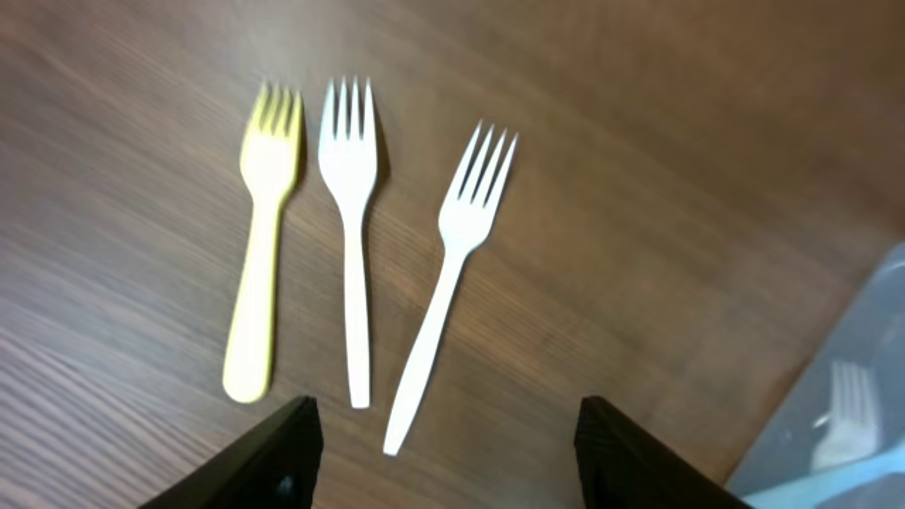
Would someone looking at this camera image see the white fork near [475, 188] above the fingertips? Yes.
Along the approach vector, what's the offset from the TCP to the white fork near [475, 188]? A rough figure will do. ~156 millimetres.
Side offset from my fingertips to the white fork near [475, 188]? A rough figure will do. 12 millimetres right.
